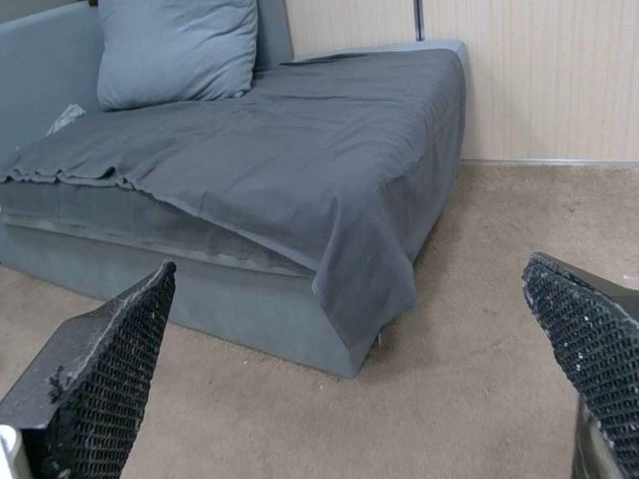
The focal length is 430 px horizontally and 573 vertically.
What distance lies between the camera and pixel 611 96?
1060 mm

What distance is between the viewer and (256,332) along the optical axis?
0.851 meters

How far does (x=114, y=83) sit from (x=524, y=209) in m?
1.212

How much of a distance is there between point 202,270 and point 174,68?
57.5 centimetres

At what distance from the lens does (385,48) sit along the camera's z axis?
1215mm

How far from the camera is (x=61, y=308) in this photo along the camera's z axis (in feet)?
3.741

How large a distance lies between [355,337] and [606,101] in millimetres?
847

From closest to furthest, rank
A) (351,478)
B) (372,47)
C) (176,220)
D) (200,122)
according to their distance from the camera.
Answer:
(351,478) < (176,220) < (200,122) < (372,47)

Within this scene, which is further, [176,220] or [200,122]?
[200,122]

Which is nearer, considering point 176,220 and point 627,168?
point 176,220

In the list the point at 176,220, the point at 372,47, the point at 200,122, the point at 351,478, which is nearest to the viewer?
the point at 351,478

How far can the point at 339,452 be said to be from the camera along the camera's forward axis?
677mm

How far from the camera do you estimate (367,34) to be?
4.237 feet

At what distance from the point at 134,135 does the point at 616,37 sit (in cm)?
116.4

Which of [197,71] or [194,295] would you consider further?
[197,71]

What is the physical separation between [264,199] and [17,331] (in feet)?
2.674

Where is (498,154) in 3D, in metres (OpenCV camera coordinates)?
(0.509, -0.181, 1.243)

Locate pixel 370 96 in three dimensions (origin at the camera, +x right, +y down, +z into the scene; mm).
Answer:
(107, -226, 917)

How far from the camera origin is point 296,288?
0.734 m

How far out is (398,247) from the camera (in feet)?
2.216

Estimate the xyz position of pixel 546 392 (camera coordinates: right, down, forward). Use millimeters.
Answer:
(353, 179, 679)

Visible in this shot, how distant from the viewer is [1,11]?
1405mm

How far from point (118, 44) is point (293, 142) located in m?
0.854
